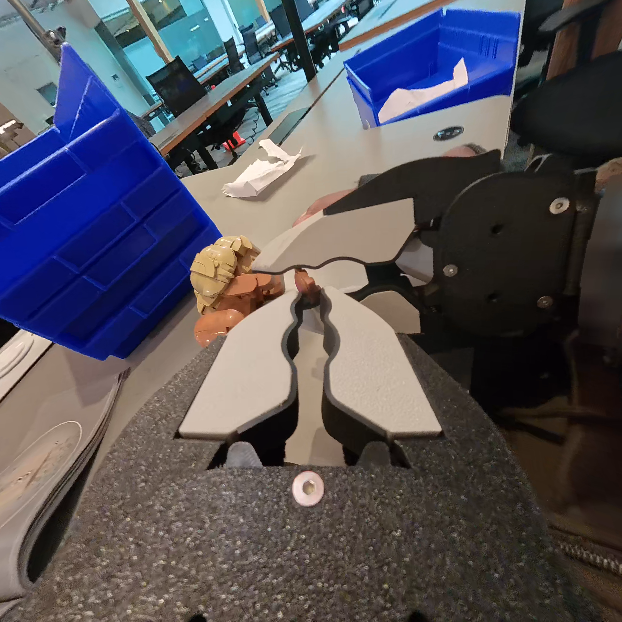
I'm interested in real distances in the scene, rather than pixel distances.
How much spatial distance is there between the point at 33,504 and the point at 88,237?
0.226 meters

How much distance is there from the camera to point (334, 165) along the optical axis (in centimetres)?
41.1

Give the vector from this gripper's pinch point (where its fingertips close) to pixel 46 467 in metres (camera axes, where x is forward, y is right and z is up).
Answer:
(0.097, -0.243, -0.154)

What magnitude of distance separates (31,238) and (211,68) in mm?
6548

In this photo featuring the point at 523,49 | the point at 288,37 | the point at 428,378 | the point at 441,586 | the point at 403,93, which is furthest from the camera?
the point at 288,37

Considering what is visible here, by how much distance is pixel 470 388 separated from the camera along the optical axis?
0.527 ft

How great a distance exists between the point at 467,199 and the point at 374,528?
0.375 ft

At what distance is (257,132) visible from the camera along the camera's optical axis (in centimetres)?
325.2

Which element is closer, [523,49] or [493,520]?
[493,520]

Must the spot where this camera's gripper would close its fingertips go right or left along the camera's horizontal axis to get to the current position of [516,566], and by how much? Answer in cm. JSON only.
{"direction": "right", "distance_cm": 3.3}

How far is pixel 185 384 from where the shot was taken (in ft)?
0.247

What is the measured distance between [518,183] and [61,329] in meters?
0.361

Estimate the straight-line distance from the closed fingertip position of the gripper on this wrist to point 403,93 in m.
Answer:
0.624

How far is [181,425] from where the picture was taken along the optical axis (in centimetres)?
6.5

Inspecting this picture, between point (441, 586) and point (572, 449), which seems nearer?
point (441, 586)

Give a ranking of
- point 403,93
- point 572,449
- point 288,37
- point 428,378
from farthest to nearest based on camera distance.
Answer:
point 288,37, point 403,93, point 572,449, point 428,378

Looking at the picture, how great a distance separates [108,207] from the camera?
10.03 inches

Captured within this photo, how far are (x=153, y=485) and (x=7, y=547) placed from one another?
10.41 inches

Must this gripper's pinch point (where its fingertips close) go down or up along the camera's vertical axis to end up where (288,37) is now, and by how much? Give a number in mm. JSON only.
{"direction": "up", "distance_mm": 3332}

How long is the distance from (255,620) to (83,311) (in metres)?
0.322

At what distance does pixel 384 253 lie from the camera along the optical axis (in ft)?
0.409

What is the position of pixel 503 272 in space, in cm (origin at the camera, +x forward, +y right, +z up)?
(11.3, 8.3, 1.6)

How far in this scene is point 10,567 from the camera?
7.05 inches

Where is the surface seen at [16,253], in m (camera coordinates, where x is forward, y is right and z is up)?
(0.219, -0.247, 0.048)

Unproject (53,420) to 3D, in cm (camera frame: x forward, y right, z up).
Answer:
(29.6, -29.2, -12.4)

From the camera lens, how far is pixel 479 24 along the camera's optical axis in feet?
1.422

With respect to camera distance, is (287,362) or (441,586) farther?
(287,362)
